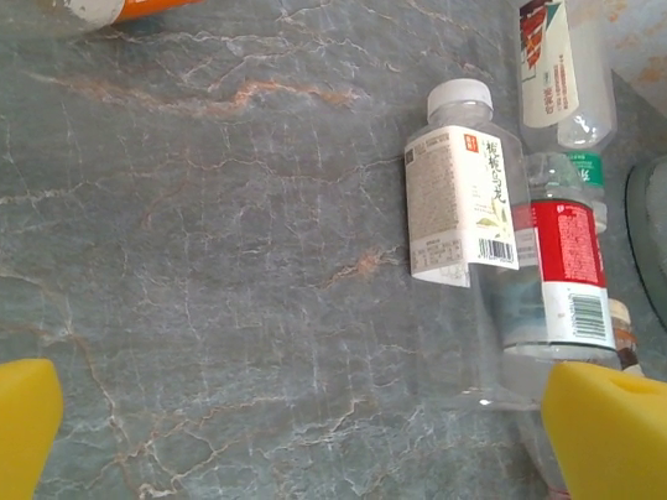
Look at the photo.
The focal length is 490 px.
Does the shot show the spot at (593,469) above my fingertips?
no
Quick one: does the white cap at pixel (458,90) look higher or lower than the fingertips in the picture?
higher
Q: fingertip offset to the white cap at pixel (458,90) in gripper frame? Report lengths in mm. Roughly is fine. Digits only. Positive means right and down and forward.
[+98, -3, +238]
